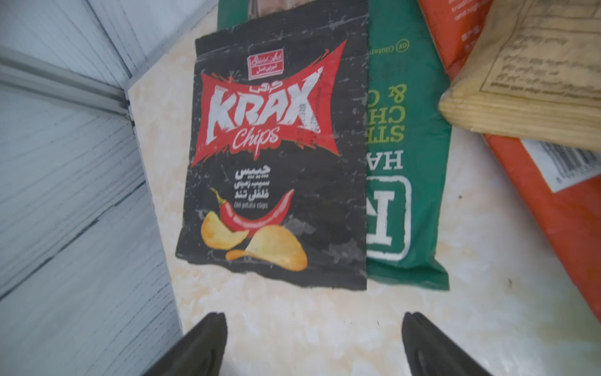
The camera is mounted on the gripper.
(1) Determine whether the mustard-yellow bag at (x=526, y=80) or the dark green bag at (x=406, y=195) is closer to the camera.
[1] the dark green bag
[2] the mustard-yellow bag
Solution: 2
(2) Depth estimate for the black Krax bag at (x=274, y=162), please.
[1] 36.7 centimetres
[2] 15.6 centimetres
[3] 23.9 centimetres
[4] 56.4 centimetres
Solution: 2
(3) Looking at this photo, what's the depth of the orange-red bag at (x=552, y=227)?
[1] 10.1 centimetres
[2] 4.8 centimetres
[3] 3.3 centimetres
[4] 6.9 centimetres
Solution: 1
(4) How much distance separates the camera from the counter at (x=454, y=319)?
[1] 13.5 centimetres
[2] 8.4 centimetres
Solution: 1
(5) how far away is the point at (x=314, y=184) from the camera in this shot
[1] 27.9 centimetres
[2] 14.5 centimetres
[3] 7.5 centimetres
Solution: 2
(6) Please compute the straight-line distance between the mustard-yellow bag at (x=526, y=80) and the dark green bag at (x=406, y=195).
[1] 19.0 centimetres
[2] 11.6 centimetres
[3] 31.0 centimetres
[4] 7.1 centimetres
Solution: 4
